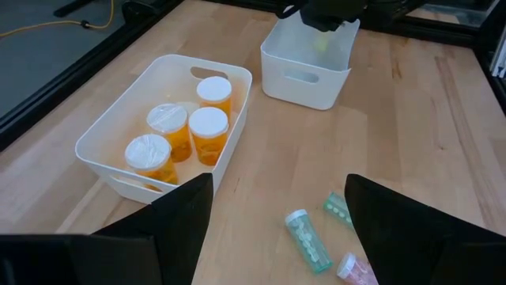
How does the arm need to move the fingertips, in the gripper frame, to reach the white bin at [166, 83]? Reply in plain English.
0.141 metres left, 0.012 metres up and 0.284 metres forward, gripper frame.
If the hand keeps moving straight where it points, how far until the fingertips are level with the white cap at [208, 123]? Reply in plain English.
Estimated 0.188 metres.
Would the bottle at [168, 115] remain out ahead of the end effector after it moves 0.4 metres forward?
nope
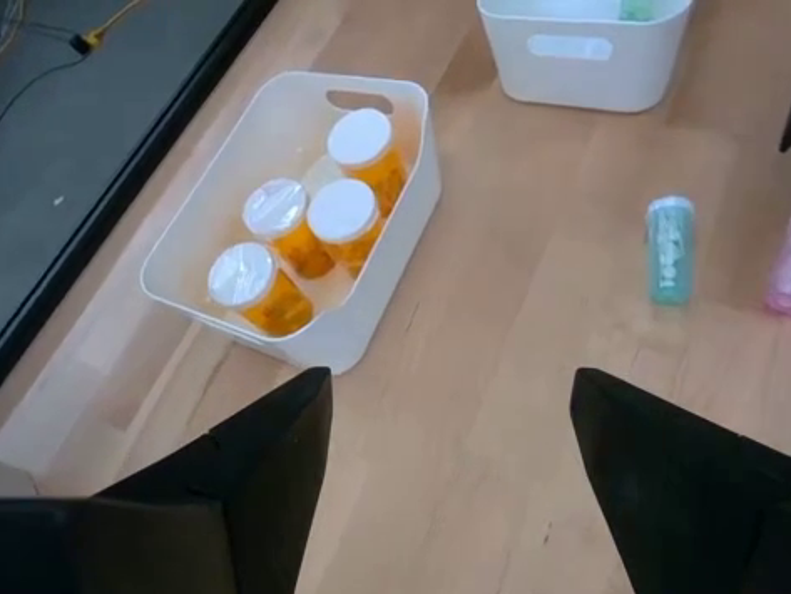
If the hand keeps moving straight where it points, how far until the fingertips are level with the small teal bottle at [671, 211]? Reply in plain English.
Estimated 0.238 metres.
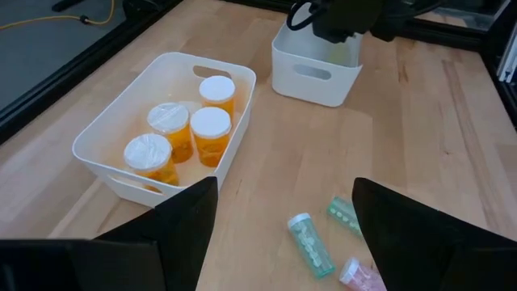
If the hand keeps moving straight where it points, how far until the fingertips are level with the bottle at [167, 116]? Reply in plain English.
Estimated 0.191 metres.
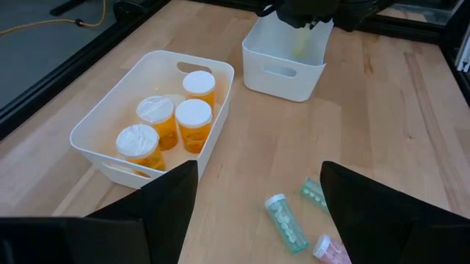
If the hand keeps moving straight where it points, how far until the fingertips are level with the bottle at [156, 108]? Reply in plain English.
Estimated 0.190 metres.
